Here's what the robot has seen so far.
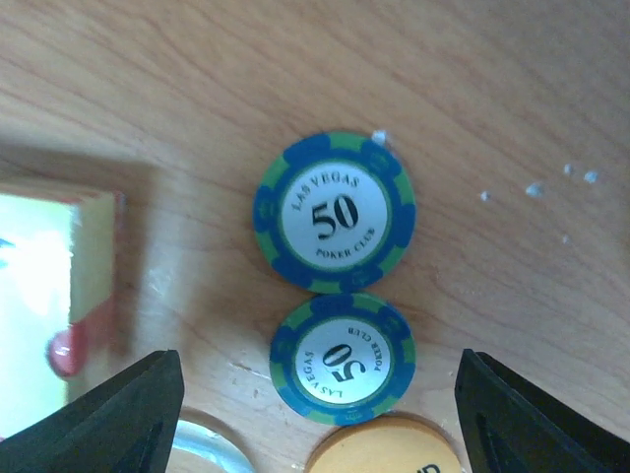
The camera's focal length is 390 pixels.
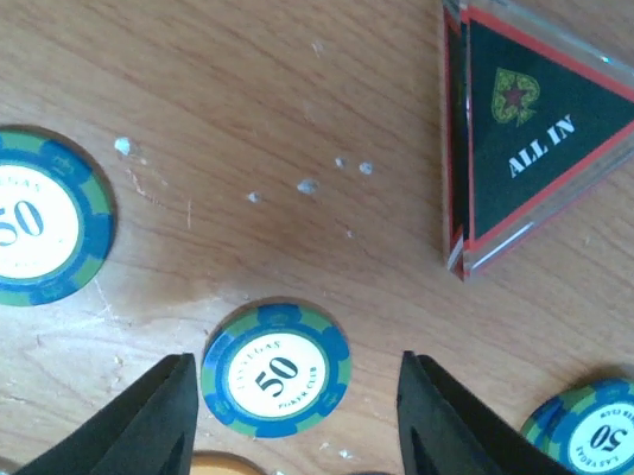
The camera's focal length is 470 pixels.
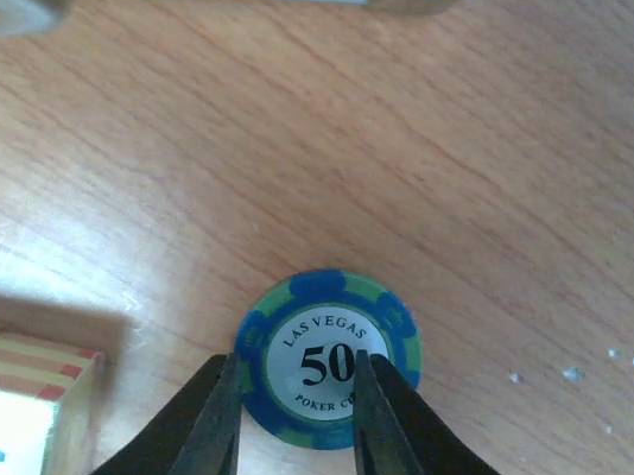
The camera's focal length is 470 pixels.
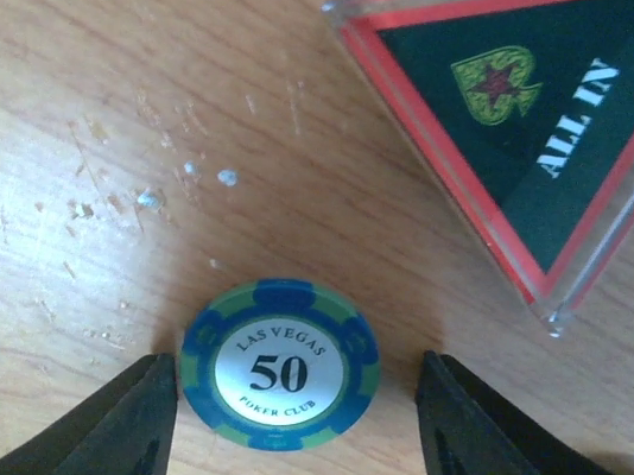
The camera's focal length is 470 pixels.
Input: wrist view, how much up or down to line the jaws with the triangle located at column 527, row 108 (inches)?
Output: up: 2.2 inches
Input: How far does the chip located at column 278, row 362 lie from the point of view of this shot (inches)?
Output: about 3.6 inches
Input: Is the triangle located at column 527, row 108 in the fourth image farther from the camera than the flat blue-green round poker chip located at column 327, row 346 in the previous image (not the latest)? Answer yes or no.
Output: no
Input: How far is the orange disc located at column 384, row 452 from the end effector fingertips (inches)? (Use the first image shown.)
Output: about 1.5 inches
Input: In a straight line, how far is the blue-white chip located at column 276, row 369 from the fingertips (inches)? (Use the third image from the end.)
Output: about 1.1 inches
